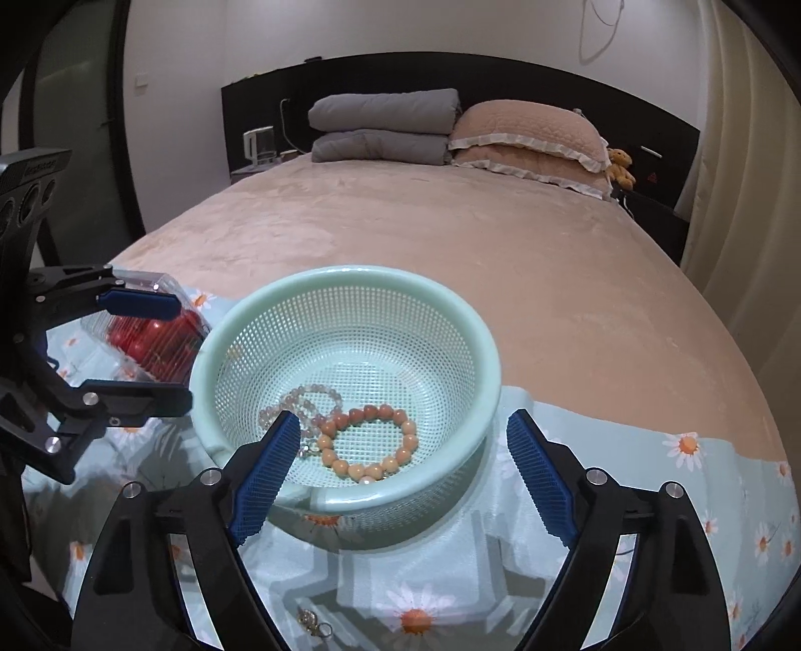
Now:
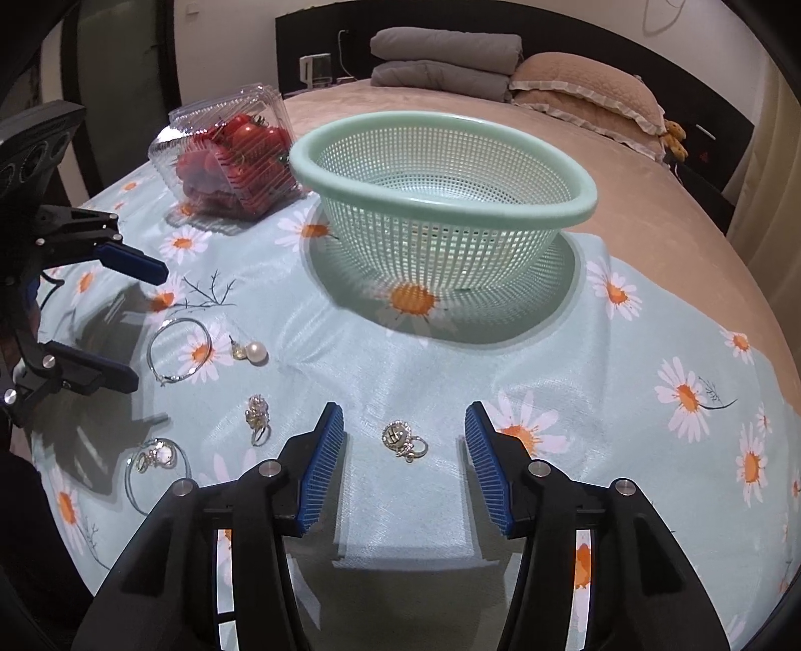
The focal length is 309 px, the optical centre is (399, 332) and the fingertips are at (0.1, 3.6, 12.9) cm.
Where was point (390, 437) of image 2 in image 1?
[301, 619]
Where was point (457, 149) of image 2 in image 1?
[367, 305]
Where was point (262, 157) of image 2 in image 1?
[178, 349]
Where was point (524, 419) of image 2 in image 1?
[423, 603]
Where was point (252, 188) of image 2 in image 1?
[174, 381]
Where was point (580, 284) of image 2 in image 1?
[489, 464]
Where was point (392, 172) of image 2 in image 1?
[303, 336]
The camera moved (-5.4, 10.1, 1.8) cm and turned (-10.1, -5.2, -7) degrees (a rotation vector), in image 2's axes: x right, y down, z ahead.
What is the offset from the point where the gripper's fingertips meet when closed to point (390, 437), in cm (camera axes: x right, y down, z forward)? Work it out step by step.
Match in image 1: (301, 619)
Lens distortion: too large to triangulate
Depth by eye: about 13.2 cm
Right of the camera: about -0.4 cm
Down from the camera: about 4.7 cm
Offset = (right, down, depth) - fingertips = (-0.4, 4.7, 13.2) - (0.1, 3.6, 12.9) = (-0.5, 1.1, 0.3) cm
Between the fingers? maybe
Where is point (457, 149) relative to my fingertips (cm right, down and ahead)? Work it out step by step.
Match in image 1: (367, 305)
Lens distortion: too large to triangulate
Depth by eye: about 25.6 cm
Right of the camera: about 5.6 cm
Down from the camera: about -17.6 cm
Offset = (right, down, depth) - fingertips = (5.6, -17.6, 25.6) - (0.1, 3.6, 12.9) = (5.5, -21.2, 12.7) cm
Between the fingers? no
